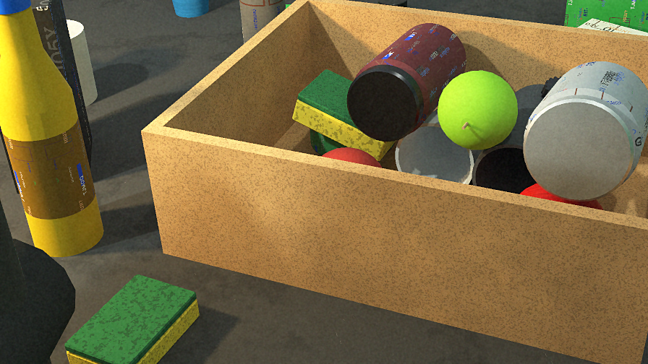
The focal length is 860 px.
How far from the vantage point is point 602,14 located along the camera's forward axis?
3.184 ft

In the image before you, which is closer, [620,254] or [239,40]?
[620,254]

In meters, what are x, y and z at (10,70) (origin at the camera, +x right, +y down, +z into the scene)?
(-0.237, -0.085, 0.654)

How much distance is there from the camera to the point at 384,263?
639 millimetres

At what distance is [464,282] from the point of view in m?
0.618

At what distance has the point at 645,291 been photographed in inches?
22.07

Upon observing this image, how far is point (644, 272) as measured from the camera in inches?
21.79

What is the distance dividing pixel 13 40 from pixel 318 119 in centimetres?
27.1

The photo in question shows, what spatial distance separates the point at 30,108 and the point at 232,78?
18.1cm

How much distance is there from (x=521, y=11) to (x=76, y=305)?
2.375 feet

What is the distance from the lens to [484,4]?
116.7 centimetres

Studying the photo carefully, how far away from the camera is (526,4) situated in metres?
1.160

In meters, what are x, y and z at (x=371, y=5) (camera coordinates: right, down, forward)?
(0.047, -0.177, 0.865)

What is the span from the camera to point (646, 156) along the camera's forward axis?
0.823 metres

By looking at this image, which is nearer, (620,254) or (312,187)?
(620,254)

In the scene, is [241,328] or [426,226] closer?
[426,226]

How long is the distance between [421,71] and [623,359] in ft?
0.902

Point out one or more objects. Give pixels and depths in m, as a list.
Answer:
- jar (587, 131): 0.593 m
